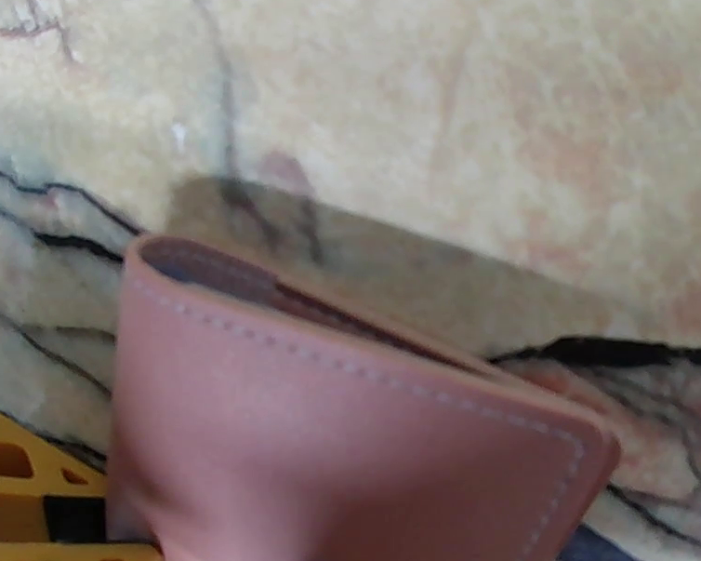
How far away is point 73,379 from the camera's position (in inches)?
4.66

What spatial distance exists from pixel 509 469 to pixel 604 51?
0.177ft

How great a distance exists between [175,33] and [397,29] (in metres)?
0.04

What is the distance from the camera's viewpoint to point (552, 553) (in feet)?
0.25

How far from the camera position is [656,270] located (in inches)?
3.01

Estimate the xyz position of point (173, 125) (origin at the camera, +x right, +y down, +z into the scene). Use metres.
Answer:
(-0.028, -0.025, 0.094)

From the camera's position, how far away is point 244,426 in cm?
8.6

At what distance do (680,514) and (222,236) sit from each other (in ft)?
0.29

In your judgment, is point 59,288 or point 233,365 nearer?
point 233,365

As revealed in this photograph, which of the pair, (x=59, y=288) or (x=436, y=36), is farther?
(x=59, y=288)

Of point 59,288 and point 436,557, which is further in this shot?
point 59,288

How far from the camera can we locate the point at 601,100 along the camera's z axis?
0.07 metres

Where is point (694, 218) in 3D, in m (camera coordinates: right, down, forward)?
(0.046, -0.008, 0.073)

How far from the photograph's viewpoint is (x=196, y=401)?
0.09 metres

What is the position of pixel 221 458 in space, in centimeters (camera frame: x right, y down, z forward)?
(-1.9, 2.6, 8.9)

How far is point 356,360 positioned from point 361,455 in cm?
1.4

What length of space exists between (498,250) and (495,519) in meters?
0.04

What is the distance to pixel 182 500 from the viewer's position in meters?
0.10

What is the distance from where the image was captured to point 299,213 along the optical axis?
0.300 ft

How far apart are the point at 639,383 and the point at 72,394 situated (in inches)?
4.21

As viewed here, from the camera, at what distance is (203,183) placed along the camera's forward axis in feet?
0.31
